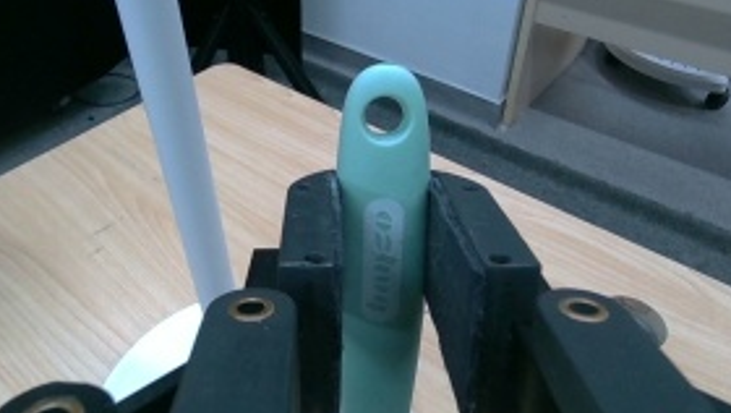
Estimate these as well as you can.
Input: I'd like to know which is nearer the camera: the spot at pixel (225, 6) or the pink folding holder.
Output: no pink folding holder in this image
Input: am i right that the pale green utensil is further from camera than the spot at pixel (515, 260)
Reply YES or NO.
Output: YES
